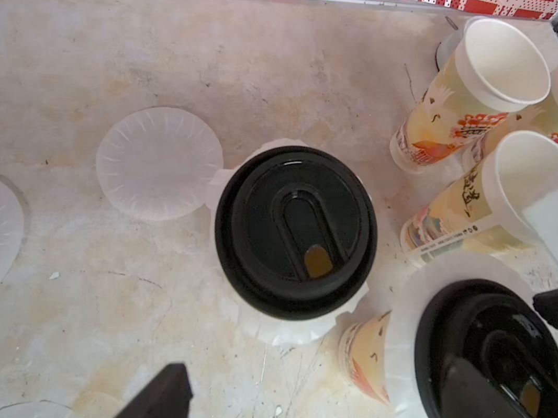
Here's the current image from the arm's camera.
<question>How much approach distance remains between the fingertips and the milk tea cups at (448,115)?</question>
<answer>10.6 inches</answer>
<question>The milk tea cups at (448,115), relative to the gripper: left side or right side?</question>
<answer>Right</answer>
